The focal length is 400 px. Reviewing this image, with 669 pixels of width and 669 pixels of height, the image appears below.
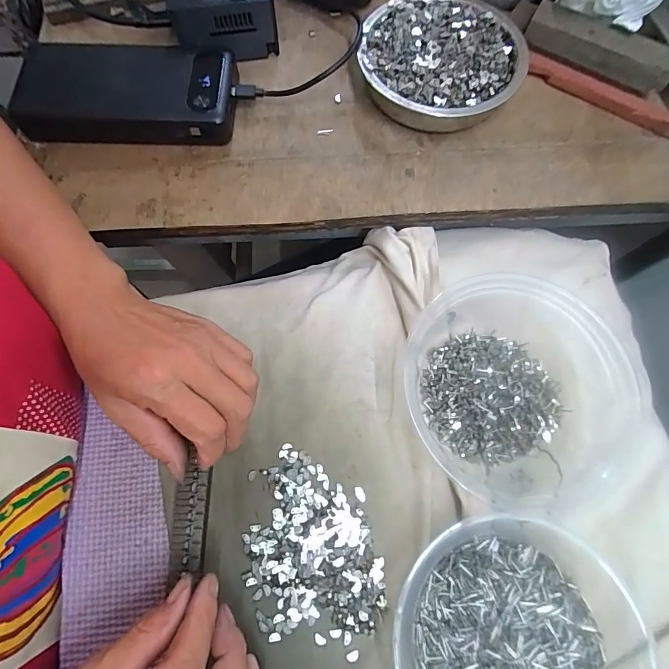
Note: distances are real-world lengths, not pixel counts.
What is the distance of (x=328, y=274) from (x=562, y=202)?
17.6 centimetres

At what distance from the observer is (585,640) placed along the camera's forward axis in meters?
0.214

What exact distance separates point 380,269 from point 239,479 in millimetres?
177

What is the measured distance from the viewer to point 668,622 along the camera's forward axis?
0.244 metres

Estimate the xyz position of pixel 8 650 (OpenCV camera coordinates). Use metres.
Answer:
(-0.160, 0.155, 0.197)

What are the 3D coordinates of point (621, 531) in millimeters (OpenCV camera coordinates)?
(179, 123, 256)

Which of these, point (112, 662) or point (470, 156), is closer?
point (112, 662)

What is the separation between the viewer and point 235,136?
0.298m

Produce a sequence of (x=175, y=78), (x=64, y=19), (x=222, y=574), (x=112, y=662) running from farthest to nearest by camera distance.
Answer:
(x=64, y=19) > (x=175, y=78) > (x=222, y=574) > (x=112, y=662)

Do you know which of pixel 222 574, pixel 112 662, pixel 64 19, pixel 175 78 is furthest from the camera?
pixel 64 19

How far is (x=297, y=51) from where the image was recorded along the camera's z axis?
32.5cm

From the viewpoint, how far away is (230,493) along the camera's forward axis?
0.252m

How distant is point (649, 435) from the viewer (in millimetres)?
278

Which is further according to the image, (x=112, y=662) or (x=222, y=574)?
(x=222, y=574)

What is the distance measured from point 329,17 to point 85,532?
42.7 centimetres

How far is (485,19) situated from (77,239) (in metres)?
0.334

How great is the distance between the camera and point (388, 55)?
0.962ft

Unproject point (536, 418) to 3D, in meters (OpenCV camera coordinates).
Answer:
(0.134, 0.055, 0.270)

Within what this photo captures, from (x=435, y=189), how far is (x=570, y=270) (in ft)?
0.409

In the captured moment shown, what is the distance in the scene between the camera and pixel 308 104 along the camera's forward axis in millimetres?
307

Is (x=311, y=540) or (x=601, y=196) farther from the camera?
(x=601, y=196)

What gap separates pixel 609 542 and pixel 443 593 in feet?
0.378

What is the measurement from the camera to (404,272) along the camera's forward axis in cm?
28.4
